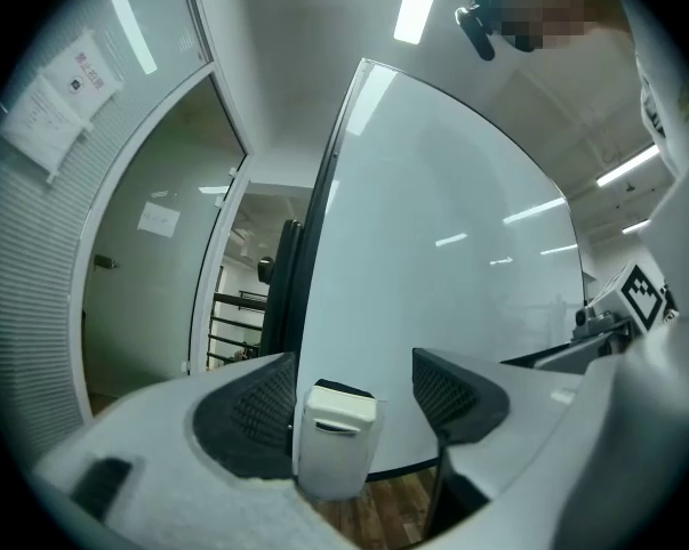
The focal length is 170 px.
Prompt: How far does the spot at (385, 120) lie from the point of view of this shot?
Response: 237 millimeters

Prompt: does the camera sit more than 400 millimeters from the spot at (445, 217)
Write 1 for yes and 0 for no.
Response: 0

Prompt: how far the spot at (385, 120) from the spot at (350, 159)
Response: 135 millimeters

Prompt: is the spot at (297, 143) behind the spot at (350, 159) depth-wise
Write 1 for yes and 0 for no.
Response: 1

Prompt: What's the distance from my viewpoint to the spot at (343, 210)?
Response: 197 millimeters

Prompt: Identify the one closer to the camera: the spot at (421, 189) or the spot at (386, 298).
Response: the spot at (386, 298)

